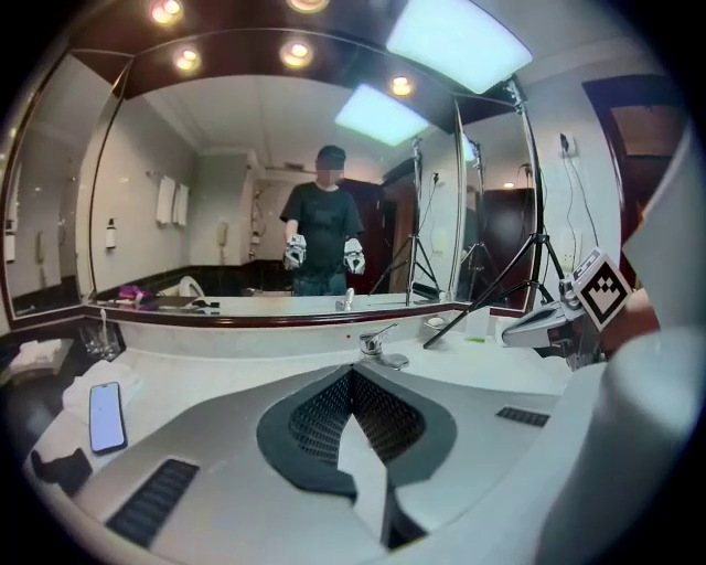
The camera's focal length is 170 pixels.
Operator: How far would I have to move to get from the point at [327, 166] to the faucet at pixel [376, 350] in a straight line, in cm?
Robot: Approx. 108.6cm
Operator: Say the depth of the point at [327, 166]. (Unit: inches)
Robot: Approx. 37.1in
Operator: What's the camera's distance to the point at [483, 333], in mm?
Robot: Approx. 559mm
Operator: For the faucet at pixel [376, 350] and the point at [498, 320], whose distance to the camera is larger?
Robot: The point at [498, 320]
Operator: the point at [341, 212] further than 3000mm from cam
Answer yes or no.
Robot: No
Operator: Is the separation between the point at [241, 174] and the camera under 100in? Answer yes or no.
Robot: Yes
